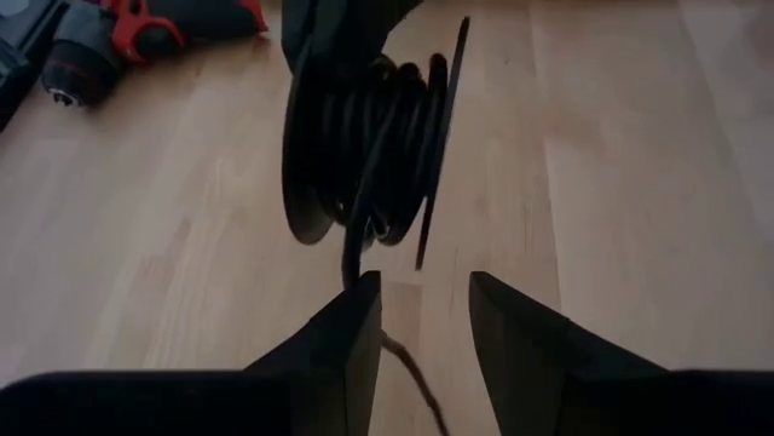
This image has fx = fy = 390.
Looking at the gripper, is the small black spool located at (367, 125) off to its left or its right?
Left, as far as I can tell.
